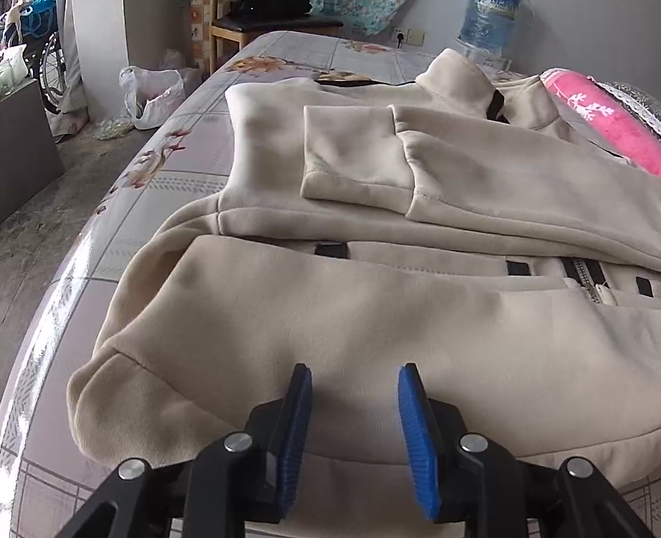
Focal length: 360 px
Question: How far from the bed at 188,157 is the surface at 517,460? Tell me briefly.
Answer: ~10.1 inches

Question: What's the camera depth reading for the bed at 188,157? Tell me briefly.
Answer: 9.3 inches or so.

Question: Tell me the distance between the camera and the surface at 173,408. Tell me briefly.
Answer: That's 3.5 inches.

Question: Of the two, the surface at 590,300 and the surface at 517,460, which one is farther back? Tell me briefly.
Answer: Looks like the surface at 590,300.

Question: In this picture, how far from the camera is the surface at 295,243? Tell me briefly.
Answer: Somewhere near 6.9 inches.

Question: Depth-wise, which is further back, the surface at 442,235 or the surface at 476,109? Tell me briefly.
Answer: The surface at 476,109 is the farther one.

